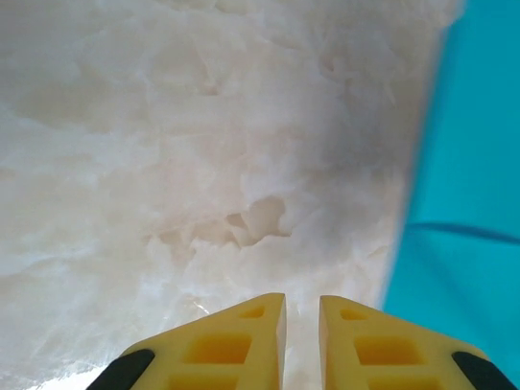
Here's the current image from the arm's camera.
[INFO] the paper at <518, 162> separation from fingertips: 11.4 cm.
